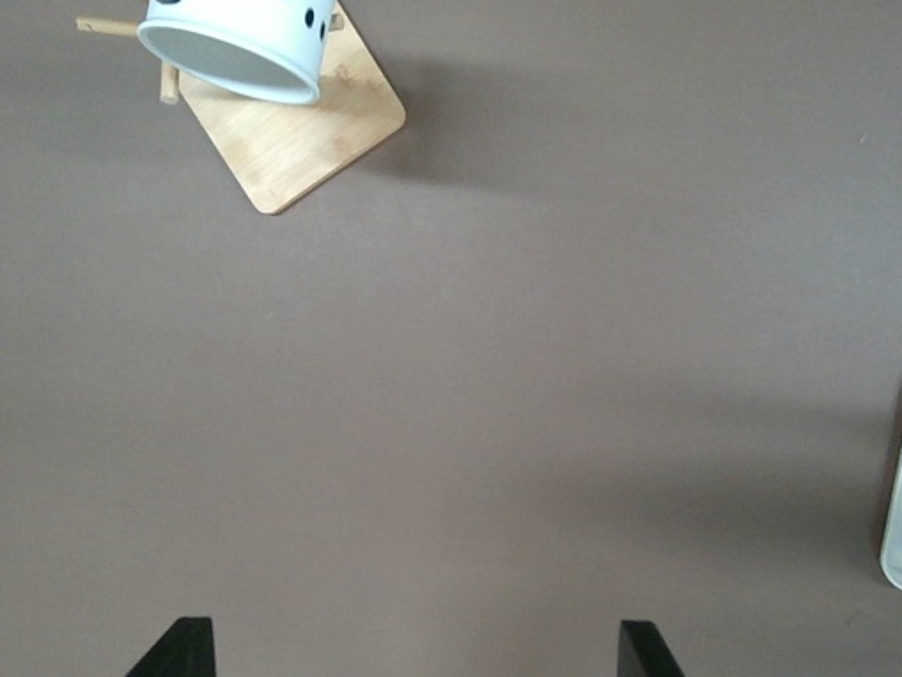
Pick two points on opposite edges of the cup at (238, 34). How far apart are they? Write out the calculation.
Physical span ≈ 9.4 cm
Opposite edges: (139, 34), (326, 34)
Span in pixels = 326 − 139 = 187 px
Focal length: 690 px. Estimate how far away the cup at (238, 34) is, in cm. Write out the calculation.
Depth = focal length × physical span / span in pixels = 690 × 9.4 / 187 = 34.7 cm
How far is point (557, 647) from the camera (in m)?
0.681
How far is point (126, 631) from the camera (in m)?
0.712
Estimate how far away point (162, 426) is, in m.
0.673
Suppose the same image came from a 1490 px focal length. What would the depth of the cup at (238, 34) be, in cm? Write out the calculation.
Depth = focal length × physical span / span in pixels = 1490 × 9.4 / 187 = 74.9 cm
